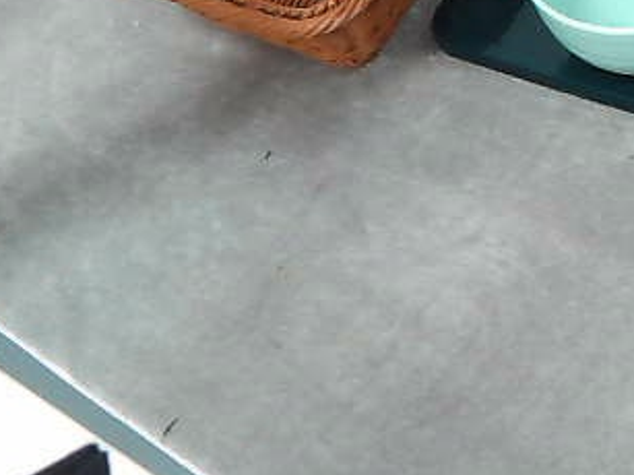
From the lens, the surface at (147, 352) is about 47.2 cm away.
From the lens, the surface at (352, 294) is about 44.3 cm away.
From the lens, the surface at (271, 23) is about 48.5 cm away.
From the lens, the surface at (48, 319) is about 51.0 cm away.
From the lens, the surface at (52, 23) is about 66.4 cm away.
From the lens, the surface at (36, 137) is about 60.1 cm away.
